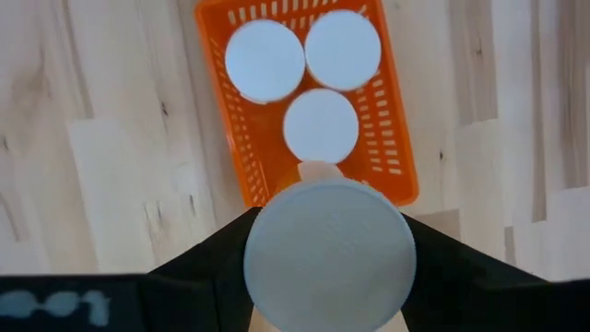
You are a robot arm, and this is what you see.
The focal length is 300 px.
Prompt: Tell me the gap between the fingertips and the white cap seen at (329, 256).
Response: 1.3 in.

